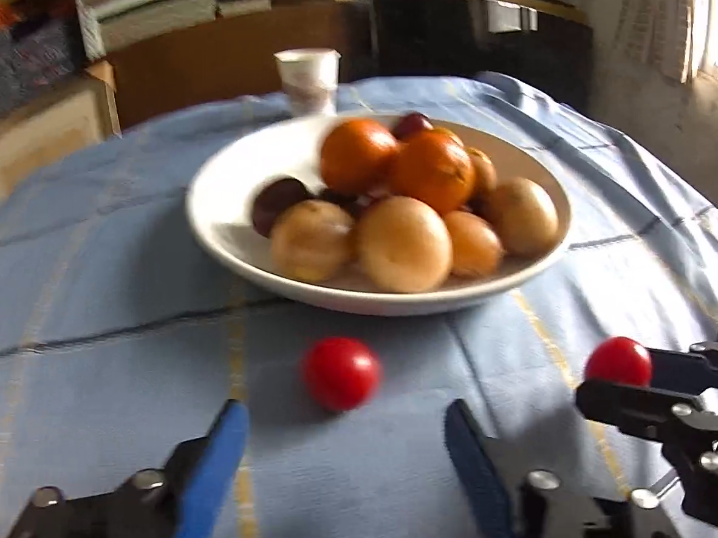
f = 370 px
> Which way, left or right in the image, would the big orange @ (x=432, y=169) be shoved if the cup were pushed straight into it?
right
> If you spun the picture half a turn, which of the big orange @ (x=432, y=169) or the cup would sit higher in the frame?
the big orange
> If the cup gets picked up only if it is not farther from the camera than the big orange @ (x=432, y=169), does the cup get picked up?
no
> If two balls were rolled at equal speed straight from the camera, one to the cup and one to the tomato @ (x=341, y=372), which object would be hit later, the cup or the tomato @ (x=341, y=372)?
the cup
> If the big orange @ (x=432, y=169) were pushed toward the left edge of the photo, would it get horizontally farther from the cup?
no
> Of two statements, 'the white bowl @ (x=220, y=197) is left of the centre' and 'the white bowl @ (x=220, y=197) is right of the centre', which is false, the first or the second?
the second
